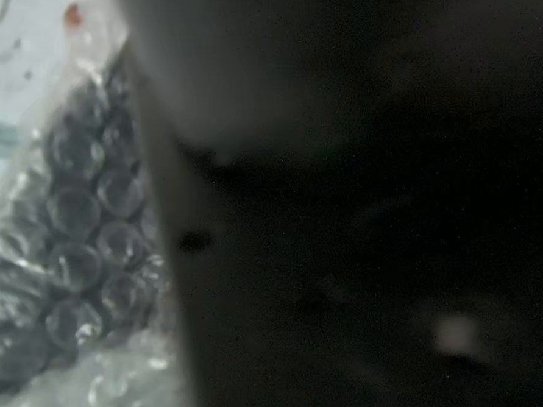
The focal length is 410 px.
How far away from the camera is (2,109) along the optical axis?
0.341 feet

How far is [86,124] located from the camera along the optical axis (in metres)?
0.097

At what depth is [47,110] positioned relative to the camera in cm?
10.3

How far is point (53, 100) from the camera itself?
0.340 feet

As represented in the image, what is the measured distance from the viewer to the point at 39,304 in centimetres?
8.6

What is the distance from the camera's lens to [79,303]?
86 millimetres

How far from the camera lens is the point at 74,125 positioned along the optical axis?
9.7 centimetres

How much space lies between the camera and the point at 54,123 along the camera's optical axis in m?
0.098

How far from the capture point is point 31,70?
0.107 metres

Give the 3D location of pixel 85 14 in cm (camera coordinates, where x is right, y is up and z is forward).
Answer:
(-4.7, 4.4, 11.4)
